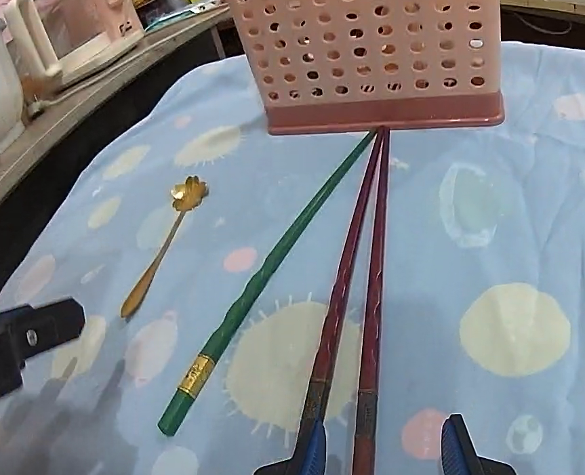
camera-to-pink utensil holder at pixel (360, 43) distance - 0.262 m
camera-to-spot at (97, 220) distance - 0.330 m
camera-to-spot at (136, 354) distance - 0.207 m
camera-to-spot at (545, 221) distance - 0.187 m
